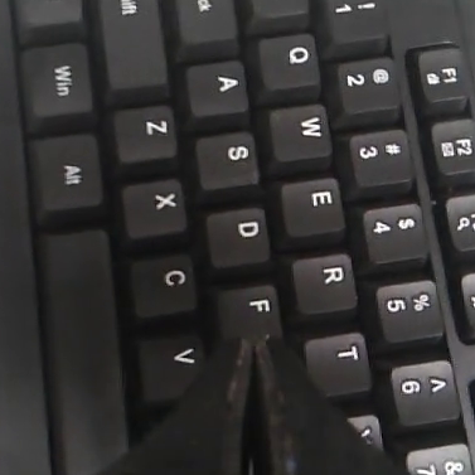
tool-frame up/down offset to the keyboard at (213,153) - 4 cm up
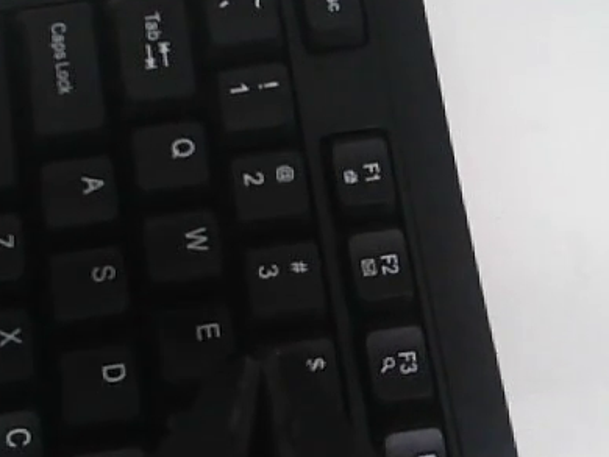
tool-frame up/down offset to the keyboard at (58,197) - 3 cm up
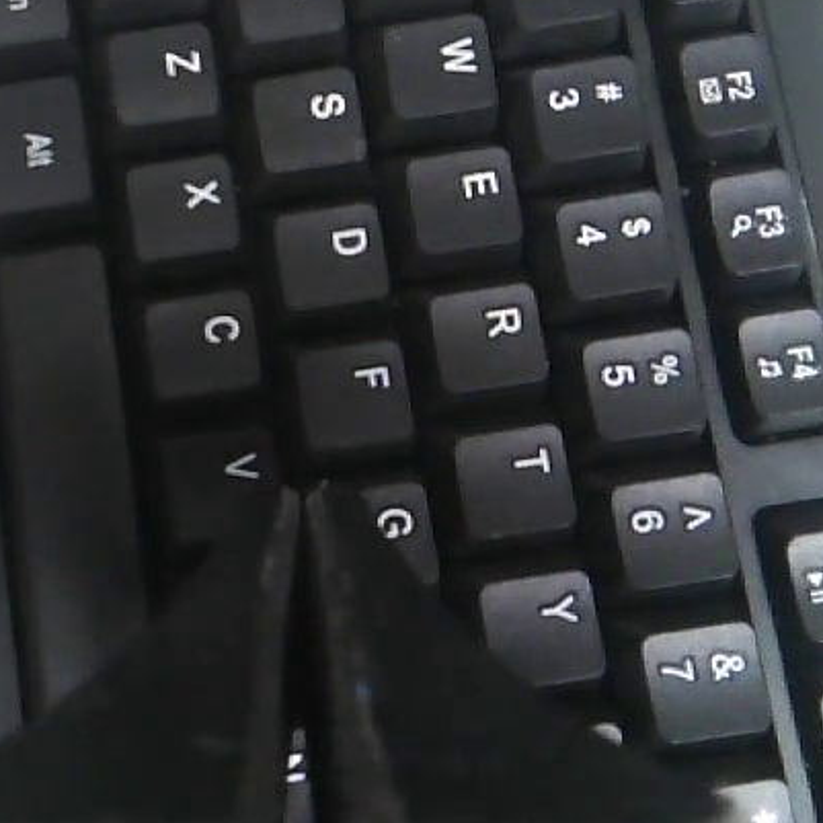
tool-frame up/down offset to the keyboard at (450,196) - 4 cm up
